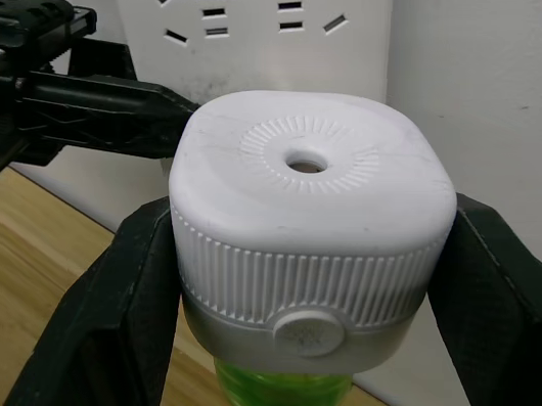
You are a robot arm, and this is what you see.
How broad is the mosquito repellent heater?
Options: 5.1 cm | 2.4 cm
5.1 cm
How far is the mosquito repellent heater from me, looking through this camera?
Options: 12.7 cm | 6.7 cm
6.7 cm
